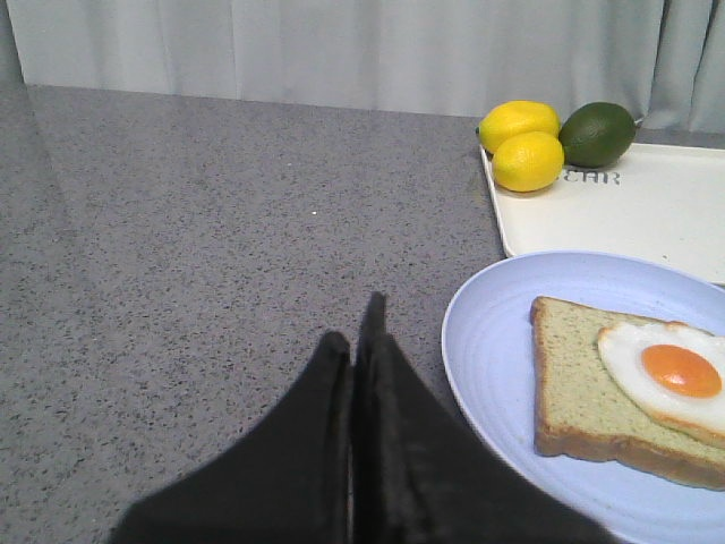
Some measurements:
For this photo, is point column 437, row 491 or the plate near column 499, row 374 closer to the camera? point column 437, row 491
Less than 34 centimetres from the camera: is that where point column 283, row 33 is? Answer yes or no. no
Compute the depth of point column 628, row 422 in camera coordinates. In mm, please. ~293 millimetres
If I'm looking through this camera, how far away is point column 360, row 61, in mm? ~691 millimetres
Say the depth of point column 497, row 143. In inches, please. ~22.4 inches
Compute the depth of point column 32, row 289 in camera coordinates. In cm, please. ~39.7 centimetres
